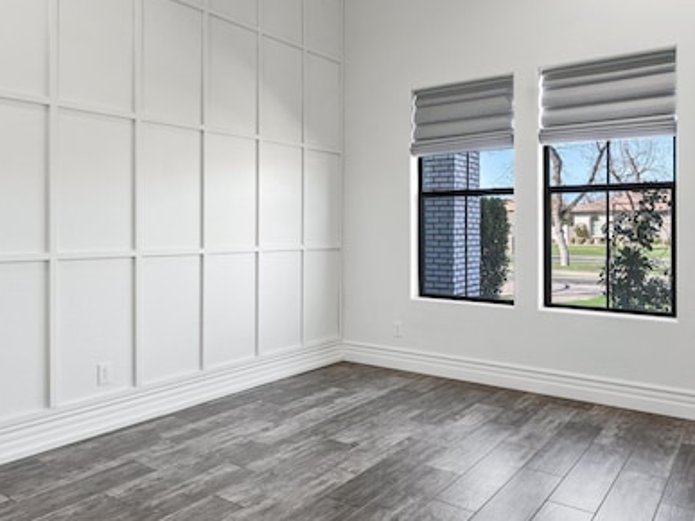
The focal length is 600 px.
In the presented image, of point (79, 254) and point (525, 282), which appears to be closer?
point (79, 254)

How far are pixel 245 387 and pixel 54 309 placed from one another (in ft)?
5.14

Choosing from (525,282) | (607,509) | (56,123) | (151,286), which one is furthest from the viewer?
(525,282)

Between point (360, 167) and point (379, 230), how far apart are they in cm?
57

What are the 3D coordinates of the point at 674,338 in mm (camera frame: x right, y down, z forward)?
(1973, 467, 3829)

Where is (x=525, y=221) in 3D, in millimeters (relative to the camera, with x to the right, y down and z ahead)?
(1240, -277, 4321)

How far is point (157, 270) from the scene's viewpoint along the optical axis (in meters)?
3.62

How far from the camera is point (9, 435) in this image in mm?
2909

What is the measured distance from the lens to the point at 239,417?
11.9 feet

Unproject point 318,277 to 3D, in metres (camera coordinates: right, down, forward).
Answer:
(-0.25, 0.14, 4.99)

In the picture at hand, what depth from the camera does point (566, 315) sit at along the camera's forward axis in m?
4.20

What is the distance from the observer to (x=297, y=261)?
15.6ft

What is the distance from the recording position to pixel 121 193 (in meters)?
3.37

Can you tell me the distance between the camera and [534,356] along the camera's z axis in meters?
4.33

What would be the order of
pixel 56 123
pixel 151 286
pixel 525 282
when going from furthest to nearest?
pixel 525 282, pixel 151 286, pixel 56 123

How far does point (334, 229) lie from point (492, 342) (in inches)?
62.6

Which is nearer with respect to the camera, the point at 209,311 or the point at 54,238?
the point at 54,238

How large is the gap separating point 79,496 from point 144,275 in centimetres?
136

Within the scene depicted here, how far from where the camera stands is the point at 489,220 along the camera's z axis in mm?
4752

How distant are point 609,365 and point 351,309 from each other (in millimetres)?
2048

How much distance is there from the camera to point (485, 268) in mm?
4776

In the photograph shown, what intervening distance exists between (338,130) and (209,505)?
3.46 m

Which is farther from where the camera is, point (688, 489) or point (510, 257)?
point (510, 257)
